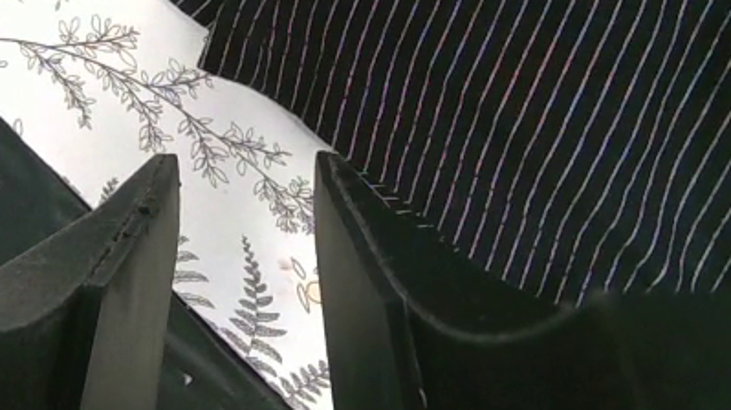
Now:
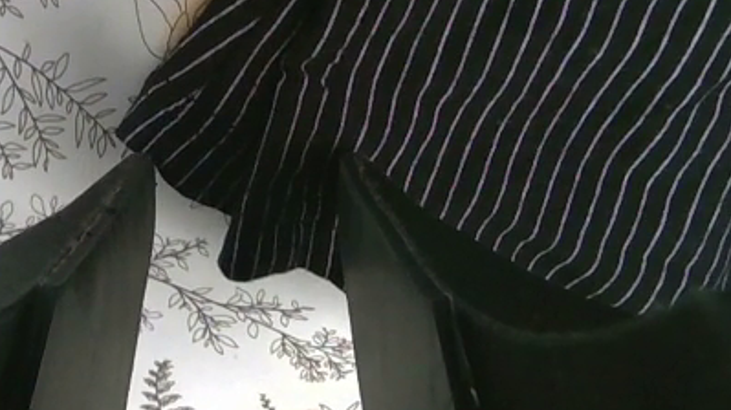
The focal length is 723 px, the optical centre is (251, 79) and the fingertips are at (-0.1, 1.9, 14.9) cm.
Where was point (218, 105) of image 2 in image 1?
out of view
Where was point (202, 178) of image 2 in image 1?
out of view
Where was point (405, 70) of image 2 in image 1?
out of view
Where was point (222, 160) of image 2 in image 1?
out of view
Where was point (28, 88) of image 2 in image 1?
out of view
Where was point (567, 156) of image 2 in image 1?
[499, 20]
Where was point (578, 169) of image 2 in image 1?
[508, 35]
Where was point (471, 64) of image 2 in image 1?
out of view
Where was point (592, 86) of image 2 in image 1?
out of view
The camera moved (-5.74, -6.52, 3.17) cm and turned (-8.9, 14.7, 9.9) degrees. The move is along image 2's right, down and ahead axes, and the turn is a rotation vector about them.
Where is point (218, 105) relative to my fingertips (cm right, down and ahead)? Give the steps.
In image 1: out of view, so can't triangulate
Depth ≈ 15.0 cm
Right of the camera = (x − centre x) × depth / focal length = (218 − 251) × 15.0 / 723 = -0.7 cm
Down from the camera = (y − centre y) × depth / focal length = (105 − 79) × 15.0 / 723 = 0.5 cm
Offset = (right, down, depth) − fingertips = (-0.7, 0.5, 15.0) − (-0.1, 1.9, 14.9) = (-0.6, -1.4, 0.1) cm
Is that point where the fingertips would close? maybe
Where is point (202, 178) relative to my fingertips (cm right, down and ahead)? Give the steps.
In image 1: out of view, so can't triangulate
Depth ≈ 16.0 cm
Right of the camera = (x − centre x) × depth / focal length = (202 − 251) × 16.0 / 723 = -1.1 cm
Down from the camera = (y − centre y) × depth / focal length = (178 − 79) × 16.0 / 723 = 2.2 cm
Offset = (right, down, depth) − fingertips = (-1.1, 2.2, 16.0) − (-0.1, 1.9, 14.9) = (-1.0, 0.3, 1.1) cm
Is that point where the fingertips would close? maybe
